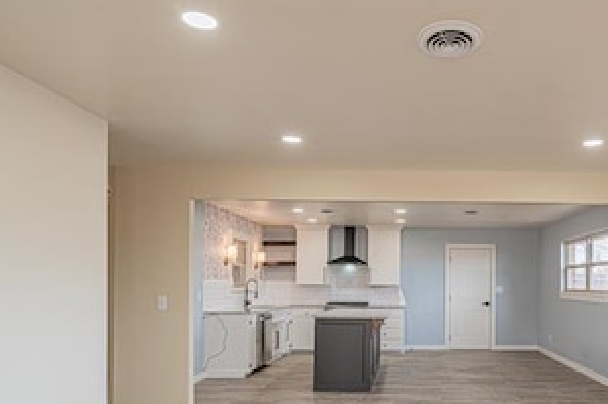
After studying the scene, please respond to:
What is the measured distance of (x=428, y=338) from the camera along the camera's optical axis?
9055mm

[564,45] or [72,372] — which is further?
[72,372]

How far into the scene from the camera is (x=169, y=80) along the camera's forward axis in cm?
306

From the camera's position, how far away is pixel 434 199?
464cm

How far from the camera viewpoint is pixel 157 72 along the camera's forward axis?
2.96m

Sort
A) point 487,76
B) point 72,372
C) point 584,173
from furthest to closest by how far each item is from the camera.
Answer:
point 584,173 → point 72,372 → point 487,76

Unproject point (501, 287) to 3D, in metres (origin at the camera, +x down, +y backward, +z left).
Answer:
(1.65, -8.93, -3.85)

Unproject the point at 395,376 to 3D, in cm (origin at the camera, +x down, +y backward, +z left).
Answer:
(247, -661, -131)

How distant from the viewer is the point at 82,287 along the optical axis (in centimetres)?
351

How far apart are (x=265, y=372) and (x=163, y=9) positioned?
5918 mm

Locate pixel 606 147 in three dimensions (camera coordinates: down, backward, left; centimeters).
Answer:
(-45, -361, -241)

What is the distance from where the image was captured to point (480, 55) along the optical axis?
7.68 ft

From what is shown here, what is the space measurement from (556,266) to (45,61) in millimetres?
7560

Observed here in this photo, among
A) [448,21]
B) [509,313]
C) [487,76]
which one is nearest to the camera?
[448,21]

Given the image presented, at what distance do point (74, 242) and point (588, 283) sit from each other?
20.9 ft

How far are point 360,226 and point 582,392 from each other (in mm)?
4721

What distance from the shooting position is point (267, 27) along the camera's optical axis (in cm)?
232

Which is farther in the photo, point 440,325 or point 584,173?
point 440,325

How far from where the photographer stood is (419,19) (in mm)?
2098

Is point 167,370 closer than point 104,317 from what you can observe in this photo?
No

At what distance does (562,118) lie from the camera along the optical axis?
3.08 m

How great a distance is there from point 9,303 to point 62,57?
1277 mm

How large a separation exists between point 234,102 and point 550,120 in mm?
2002
